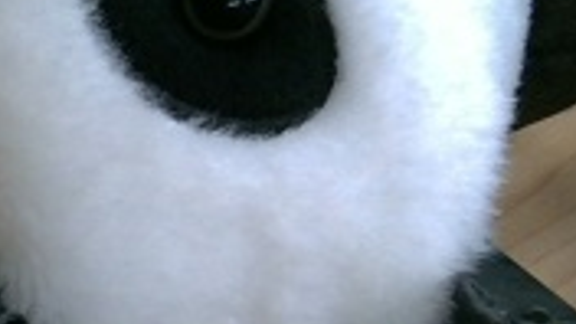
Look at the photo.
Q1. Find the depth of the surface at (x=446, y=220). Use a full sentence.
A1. The estimated depth of the surface at (x=446, y=220) from the camera is 3.5 inches.

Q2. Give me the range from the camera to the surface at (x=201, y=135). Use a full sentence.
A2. The z-distance from the camera to the surface at (x=201, y=135) is 3.3 inches.

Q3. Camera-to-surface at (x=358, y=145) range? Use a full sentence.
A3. In this image, the depth of the surface at (x=358, y=145) is roughly 3.5 inches.

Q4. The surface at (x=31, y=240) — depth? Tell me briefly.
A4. The surface at (x=31, y=240) is at a depth of 3.2 inches.

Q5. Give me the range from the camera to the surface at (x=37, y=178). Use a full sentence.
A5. Seen from the camera, the surface at (x=37, y=178) lies at a depth of 3.2 inches.

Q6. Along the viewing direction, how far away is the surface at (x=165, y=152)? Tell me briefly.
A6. The surface at (x=165, y=152) is at a depth of 3.3 inches.

